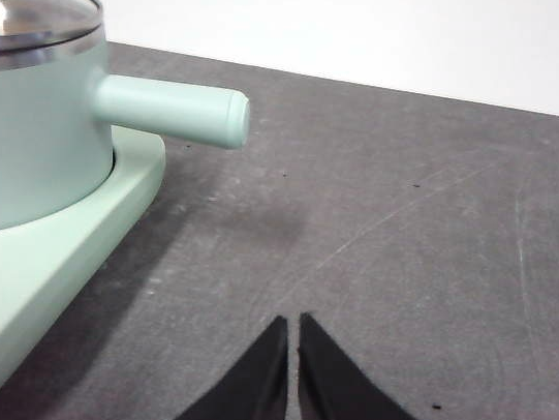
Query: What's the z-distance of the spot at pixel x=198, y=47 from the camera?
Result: 71.9 cm
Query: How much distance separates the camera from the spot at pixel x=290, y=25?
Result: 67.7 cm
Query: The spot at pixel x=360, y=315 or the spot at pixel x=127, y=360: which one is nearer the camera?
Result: the spot at pixel x=127, y=360
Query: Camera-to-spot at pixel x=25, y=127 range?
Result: 22.6 cm
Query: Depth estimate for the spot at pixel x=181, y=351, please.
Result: 25.7 cm
